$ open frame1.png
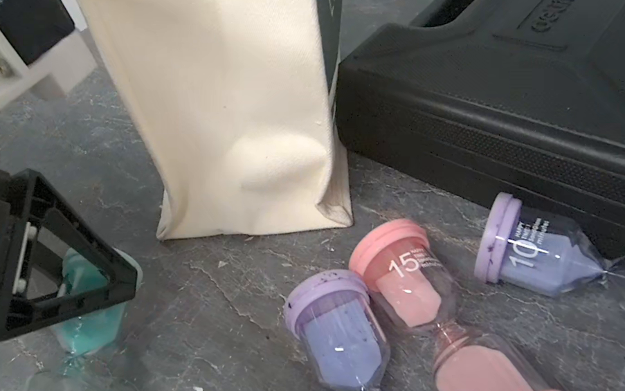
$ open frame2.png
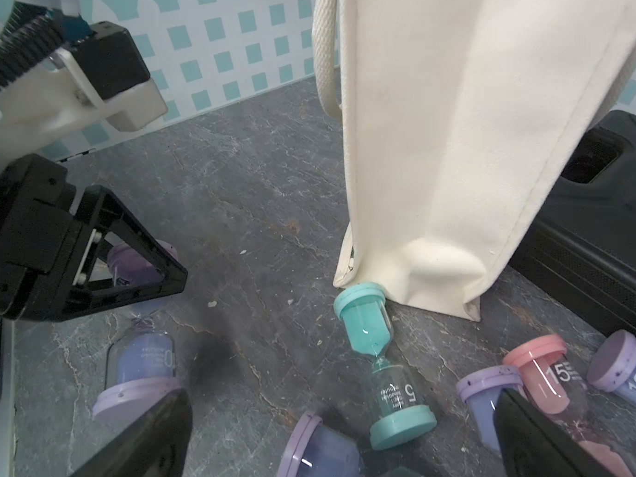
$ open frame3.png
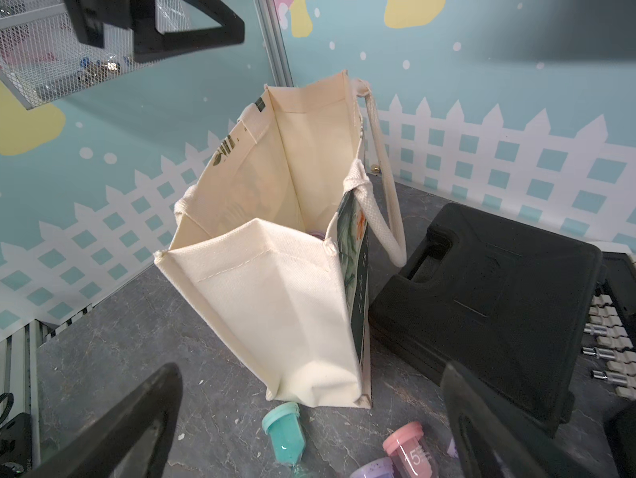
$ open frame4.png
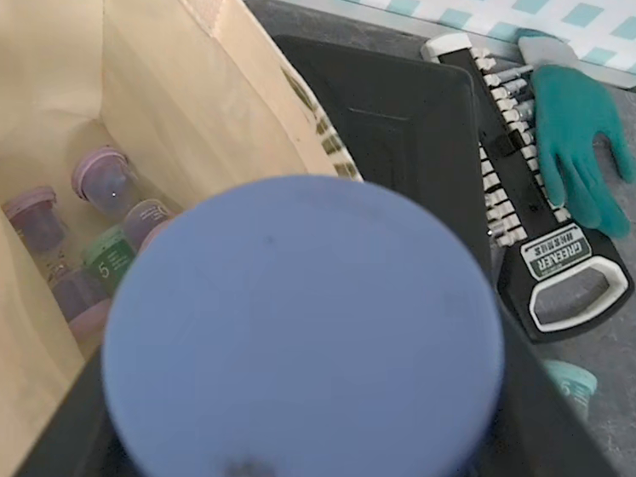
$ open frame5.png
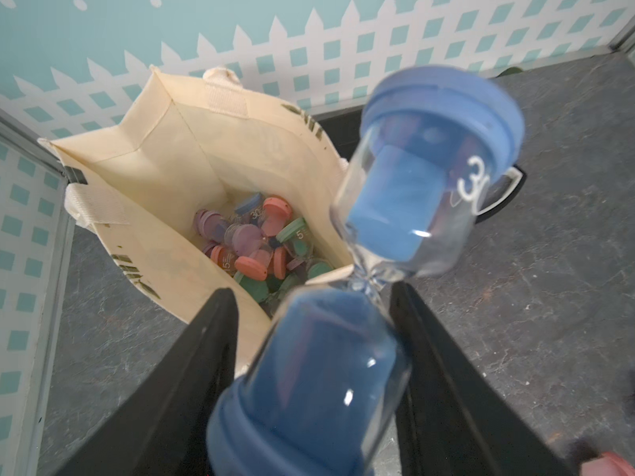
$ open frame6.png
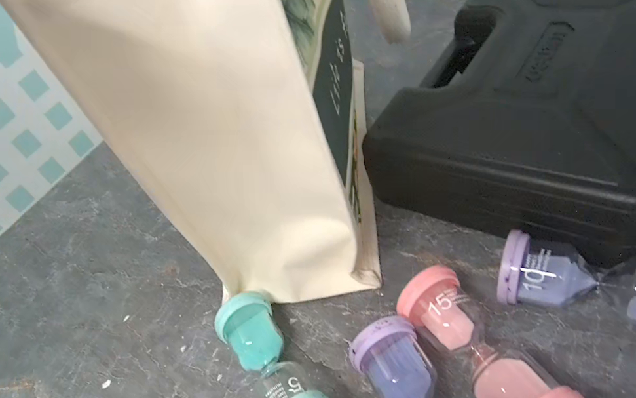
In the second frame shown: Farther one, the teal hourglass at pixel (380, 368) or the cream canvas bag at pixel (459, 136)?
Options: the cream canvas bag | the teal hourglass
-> the teal hourglass
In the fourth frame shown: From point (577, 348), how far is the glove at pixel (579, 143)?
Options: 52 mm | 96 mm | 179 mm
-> 179 mm
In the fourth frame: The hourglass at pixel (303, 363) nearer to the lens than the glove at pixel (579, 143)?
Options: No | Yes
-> Yes
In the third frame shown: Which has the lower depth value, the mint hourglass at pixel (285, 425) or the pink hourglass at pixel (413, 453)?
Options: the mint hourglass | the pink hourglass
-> the pink hourglass
